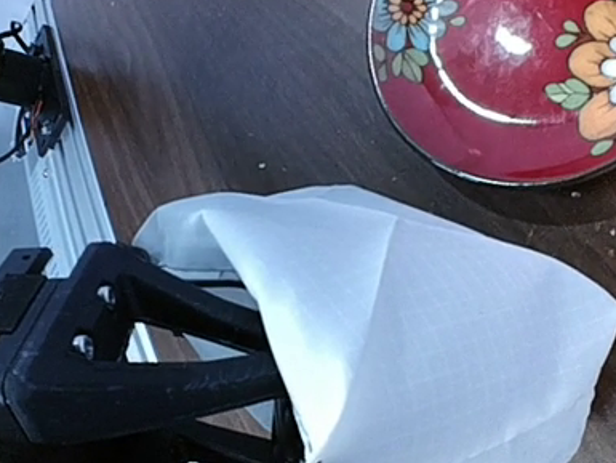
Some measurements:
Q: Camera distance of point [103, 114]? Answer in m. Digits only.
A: 0.47
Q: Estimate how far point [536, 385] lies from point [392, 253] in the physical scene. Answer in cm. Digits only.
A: 5
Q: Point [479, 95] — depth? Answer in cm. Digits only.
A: 22
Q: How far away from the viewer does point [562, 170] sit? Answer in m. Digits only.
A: 0.19
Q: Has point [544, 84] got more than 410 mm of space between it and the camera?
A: no
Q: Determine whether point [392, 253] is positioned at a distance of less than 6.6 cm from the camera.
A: no
